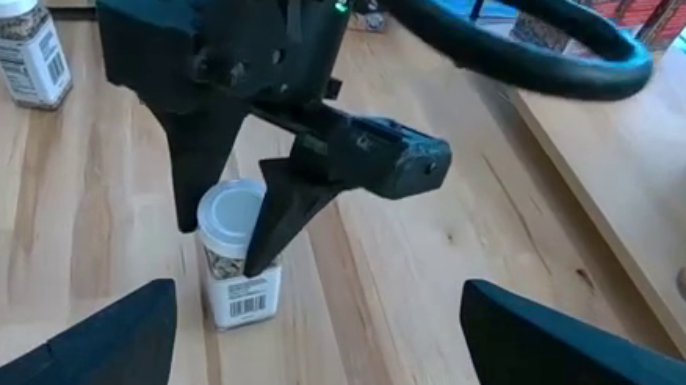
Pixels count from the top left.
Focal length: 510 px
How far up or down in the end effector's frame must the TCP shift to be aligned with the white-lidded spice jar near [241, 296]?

It's 9.9 centimetres down.

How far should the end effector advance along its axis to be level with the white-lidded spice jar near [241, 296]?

That'd be 17.5 centimetres.

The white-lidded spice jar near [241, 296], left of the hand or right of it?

Left.

